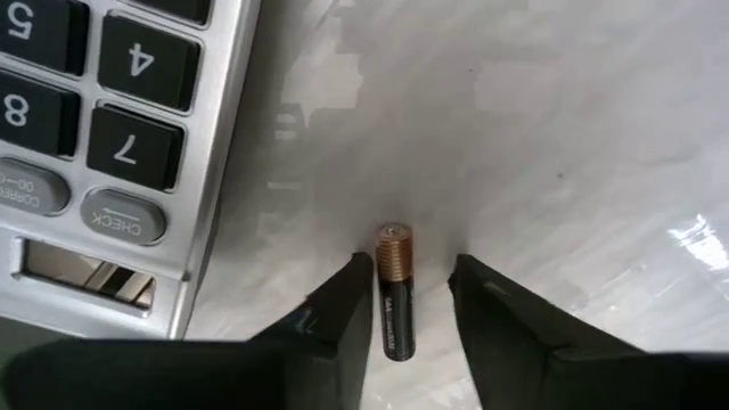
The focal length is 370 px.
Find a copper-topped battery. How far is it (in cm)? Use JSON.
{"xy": [393, 252], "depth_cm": 9.8}
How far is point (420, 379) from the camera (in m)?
0.124
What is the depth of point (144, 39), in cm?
6.9
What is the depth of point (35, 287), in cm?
8.6
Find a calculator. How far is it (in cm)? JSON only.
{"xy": [122, 68], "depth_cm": 7.1}
